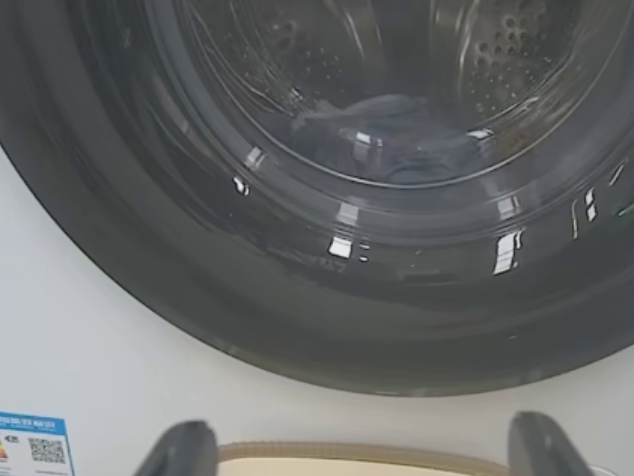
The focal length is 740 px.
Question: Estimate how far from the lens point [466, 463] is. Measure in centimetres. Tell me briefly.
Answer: I'd estimate 50.3 cm.

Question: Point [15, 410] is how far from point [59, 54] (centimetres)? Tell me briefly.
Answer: It's about 26.7 cm.

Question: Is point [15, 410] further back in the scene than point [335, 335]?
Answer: Yep.

